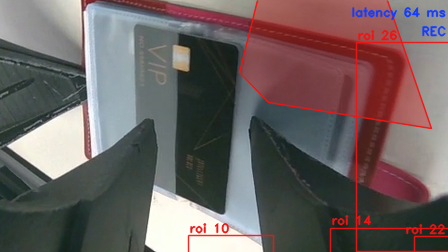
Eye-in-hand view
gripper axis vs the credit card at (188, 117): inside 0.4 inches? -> no
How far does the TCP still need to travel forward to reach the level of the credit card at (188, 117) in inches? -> 0.6 inches
